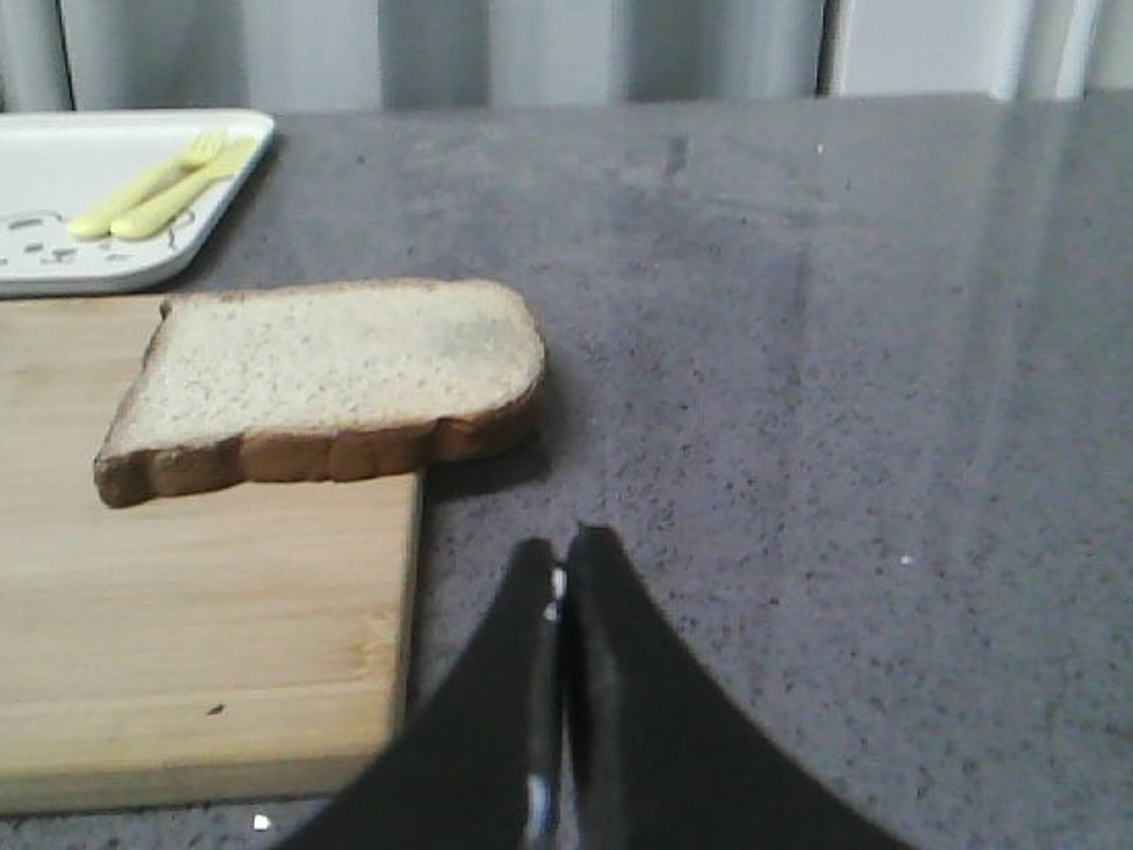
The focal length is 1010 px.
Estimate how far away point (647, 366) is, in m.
0.407
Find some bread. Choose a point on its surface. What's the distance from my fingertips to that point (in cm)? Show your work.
Where the fingertips would meet: at (582, 611), depth ~ 11.7 cm
Bread: at (395, 376), depth ~ 33.8 cm
Forward = object depth - fingertip depth = 33.8 - 11.7 = 22.1 cm
Right of the fingertips ~ -5.7 cm
Down from the fingertips ~ -1.8 cm
Straight-line distance = sqrt(forward**2 + right**2 + down**2) = sqrt(22.1**2 + (-5.7)**2 + (-1.8)**2) = 22.9 cm
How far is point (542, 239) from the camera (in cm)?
52.5
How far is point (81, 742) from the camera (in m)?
0.231
